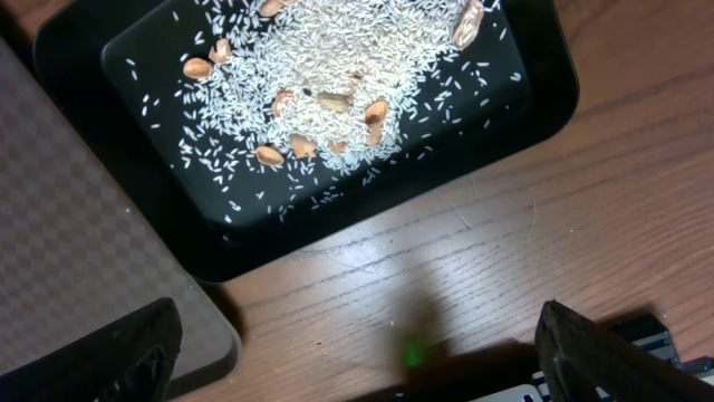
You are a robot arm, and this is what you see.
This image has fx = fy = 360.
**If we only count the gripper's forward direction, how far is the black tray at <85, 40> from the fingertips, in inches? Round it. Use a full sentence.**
Along the tool axis, the black tray at <85, 40> sits beyond the tool tip by 7 in.

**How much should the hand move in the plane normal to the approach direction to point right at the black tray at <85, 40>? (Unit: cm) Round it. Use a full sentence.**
In gripper coordinates, pointing the fingers straight at the black tray at <85, 40> calls for a shift of 17 cm to the left and 7 cm up.

